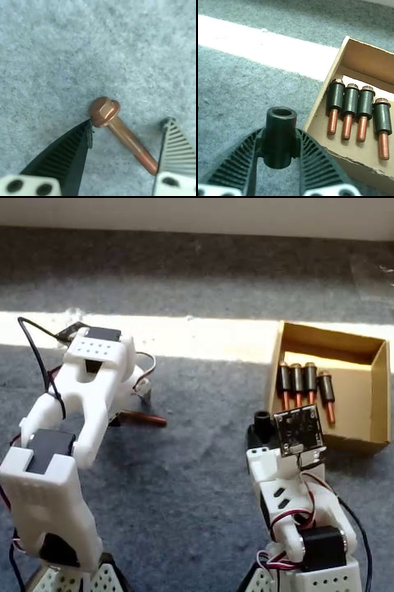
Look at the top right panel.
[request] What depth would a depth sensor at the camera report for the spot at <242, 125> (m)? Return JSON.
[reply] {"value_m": 0.213}
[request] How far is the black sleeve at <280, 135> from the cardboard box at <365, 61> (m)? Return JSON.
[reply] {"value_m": 0.199}
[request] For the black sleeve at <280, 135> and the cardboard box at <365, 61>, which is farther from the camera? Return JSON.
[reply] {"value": "cardboard box"}
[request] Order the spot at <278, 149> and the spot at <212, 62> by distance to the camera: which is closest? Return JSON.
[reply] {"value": "spot at <278, 149>"}
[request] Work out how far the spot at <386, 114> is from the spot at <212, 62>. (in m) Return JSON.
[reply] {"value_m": 0.240}
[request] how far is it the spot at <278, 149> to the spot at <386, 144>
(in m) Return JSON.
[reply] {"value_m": 0.149}
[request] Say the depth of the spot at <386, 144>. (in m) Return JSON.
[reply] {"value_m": 0.208}
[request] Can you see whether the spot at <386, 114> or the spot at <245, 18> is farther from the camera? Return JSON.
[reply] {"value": "spot at <245, 18>"}
